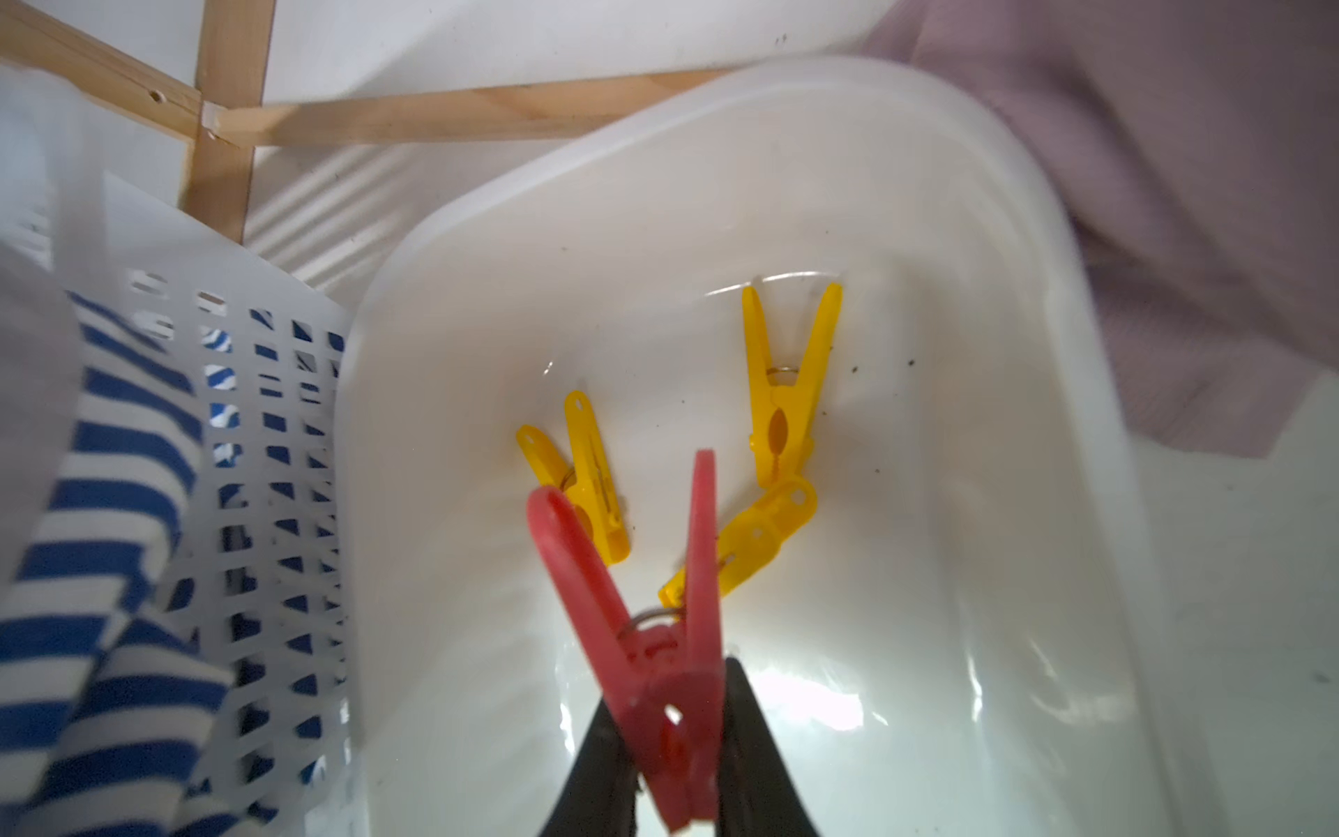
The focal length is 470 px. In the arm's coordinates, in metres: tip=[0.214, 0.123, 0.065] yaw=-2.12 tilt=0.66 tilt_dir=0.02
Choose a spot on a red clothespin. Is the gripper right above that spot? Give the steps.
Red clothespin: pixel (639, 678)
Going straight down, the gripper lands at: (674, 681)
Offset right in the image ≈ 0.004 m
Offset up in the image ≈ 0.009 m
Image right, in the arm's axes = (cos(yaw), sin(yaw)) = (cos(-2.12), sin(-2.12)) = (-0.522, -0.853)
Image up, in the arm's axes = (-sin(yaw), cos(yaw)) = (0.853, -0.522)
Move = offset right × image right + offset up × image up = 0.004 × (-0.522, -0.853) + 0.009 × (0.853, -0.522) = (0.006, -0.008) m
New position = tip + move = (0.214, 0.123) + (0.006, -0.008) = (0.220, 0.115) m
Distance to move = √(0.006² + (-0.008)²) = 0.010 m
Lined up (within 0.02 m)? 0.010 < 0.02, so yes
